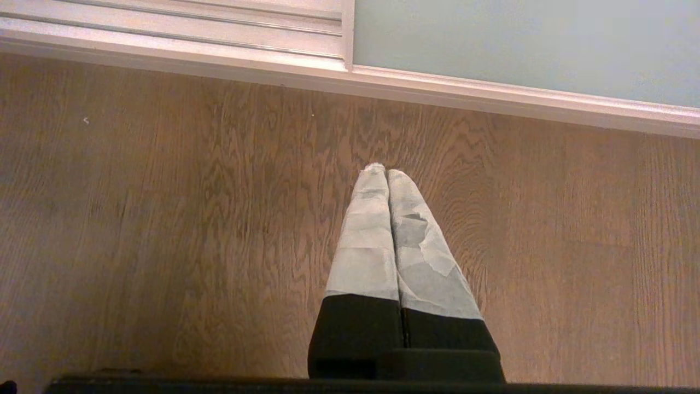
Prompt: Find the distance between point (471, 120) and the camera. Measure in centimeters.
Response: Point (471, 120) sits about 66.0 centimeters away.

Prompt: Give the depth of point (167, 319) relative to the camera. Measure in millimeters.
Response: Looks like 602 millimeters.

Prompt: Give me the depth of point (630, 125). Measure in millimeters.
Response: Approximately 658 millimeters.

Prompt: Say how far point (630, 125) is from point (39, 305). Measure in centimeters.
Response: They're about 110.8 centimeters apart.

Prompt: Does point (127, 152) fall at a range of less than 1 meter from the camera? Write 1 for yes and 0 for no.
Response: 1

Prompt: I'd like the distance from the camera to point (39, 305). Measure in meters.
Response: 0.597 meters, roughly.

